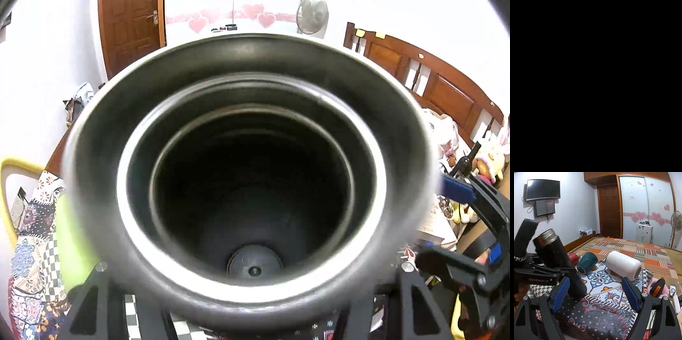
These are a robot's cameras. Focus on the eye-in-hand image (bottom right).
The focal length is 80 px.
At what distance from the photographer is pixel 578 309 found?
19.3 cm

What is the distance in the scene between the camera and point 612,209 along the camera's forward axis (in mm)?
2410

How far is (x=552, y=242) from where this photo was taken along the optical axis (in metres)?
0.129

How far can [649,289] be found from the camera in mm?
387

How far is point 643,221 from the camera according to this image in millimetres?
1683

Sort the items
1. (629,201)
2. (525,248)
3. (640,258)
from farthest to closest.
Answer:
(629,201) > (640,258) > (525,248)

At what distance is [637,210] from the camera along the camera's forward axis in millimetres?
1634

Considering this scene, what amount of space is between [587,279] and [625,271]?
0.491 ft

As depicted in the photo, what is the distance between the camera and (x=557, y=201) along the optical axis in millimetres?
1207

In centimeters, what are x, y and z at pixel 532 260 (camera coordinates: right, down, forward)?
(-14.5, 0.9, 13.7)

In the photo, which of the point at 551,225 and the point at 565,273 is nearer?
the point at 565,273

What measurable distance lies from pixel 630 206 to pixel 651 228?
2.611 feet

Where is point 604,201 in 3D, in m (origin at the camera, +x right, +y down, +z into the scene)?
(0.245, -1.941, 2.382)

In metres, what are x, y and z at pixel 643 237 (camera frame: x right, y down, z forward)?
(0.980, -0.410, 1.544)

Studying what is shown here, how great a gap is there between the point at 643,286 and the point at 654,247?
1.106 metres

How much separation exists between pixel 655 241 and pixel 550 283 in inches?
90.99

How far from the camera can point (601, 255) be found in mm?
907

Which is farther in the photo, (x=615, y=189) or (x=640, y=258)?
(x=615, y=189)

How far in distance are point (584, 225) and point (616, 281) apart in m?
2.239

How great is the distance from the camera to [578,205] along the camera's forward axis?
5.876ft

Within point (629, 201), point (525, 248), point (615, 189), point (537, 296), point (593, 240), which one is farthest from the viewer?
point (615, 189)

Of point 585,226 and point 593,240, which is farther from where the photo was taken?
point 585,226

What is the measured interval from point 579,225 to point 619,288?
210.8 centimetres
